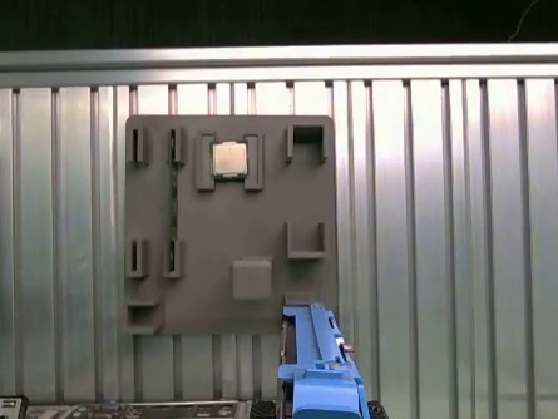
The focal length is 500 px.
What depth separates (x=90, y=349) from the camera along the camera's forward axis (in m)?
0.495

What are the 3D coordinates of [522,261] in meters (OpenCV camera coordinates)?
(0.249, 0.053, 0.501)

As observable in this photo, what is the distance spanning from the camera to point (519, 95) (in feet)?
1.658

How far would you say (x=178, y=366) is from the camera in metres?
0.495

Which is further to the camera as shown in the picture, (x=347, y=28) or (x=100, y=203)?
(x=347, y=28)

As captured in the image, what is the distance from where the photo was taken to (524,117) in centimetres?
50.5

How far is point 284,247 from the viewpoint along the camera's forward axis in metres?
0.490

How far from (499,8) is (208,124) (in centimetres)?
116.7

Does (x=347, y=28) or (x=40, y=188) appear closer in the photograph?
(x=40, y=188)

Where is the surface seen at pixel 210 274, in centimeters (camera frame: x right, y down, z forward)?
(-6.8, 6.3, 48.9)

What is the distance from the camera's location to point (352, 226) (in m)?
0.500

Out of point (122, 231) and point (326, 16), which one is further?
point (326, 16)

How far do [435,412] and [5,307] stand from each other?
1.461 ft

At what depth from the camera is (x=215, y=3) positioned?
51.86 inches

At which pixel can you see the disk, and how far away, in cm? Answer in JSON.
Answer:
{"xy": [317, 375], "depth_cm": 13.7}

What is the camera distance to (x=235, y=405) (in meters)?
0.477

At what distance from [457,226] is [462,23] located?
1023 millimetres

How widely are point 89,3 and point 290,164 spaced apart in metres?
1.092
